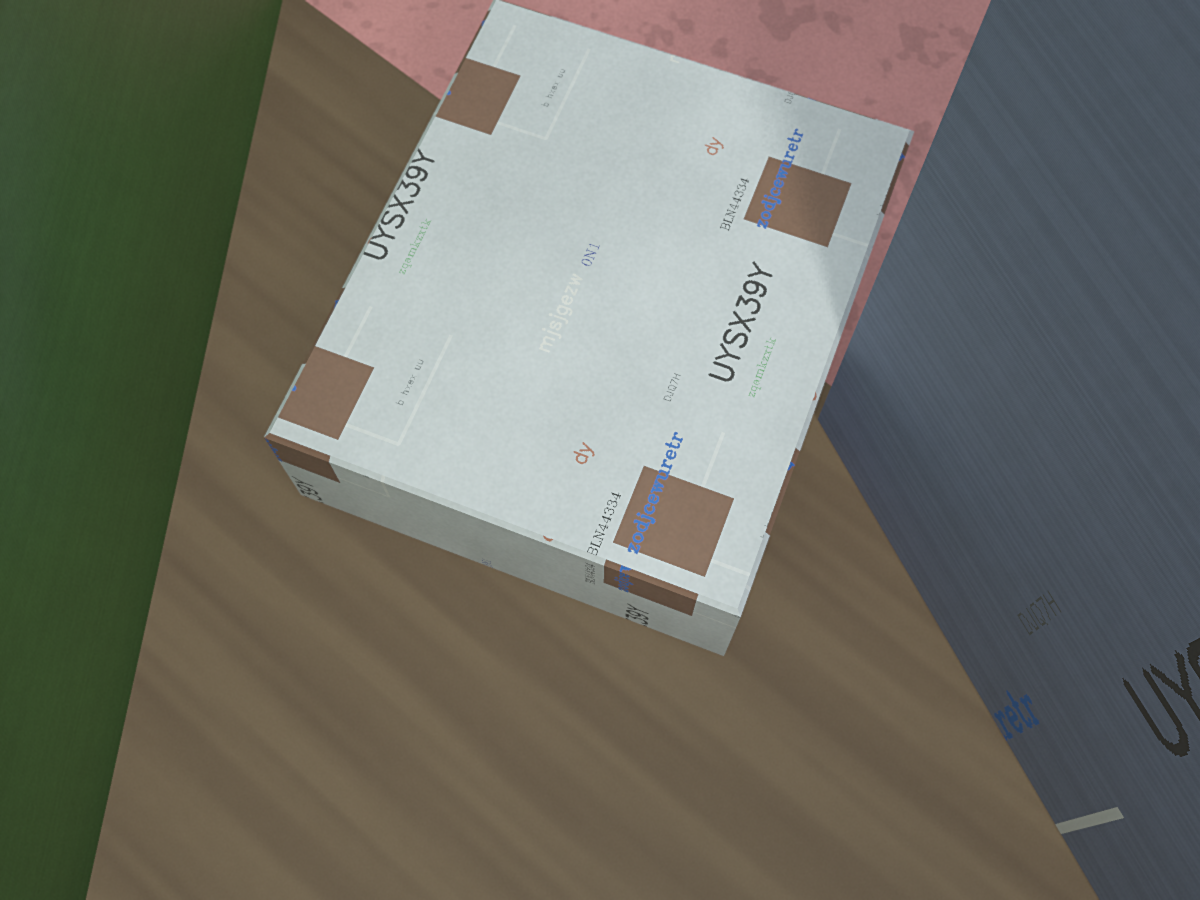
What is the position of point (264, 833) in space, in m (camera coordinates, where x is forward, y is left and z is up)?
(0.196, 0.052, -0.059)

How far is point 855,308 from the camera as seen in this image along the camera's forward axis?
23.0cm

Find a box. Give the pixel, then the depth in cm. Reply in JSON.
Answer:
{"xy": [595, 321], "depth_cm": 19.8}

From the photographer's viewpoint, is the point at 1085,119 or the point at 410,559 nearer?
the point at 1085,119

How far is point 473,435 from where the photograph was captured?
191 millimetres

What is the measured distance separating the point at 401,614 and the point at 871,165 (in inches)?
4.18

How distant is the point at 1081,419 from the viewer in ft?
0.459

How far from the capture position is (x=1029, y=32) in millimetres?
120

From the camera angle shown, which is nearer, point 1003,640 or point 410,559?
point 1003,640

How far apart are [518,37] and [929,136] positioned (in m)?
0.082

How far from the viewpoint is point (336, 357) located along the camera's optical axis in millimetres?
196

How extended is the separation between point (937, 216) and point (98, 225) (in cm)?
11.3

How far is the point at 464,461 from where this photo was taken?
189 mm

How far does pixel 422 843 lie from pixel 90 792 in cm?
5.0

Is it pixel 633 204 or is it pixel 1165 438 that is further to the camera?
pixel 633 204

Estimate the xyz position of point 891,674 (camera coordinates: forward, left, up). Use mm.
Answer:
(206, -47, -36)

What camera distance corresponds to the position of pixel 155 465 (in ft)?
0.679

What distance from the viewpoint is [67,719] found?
0.181 meters
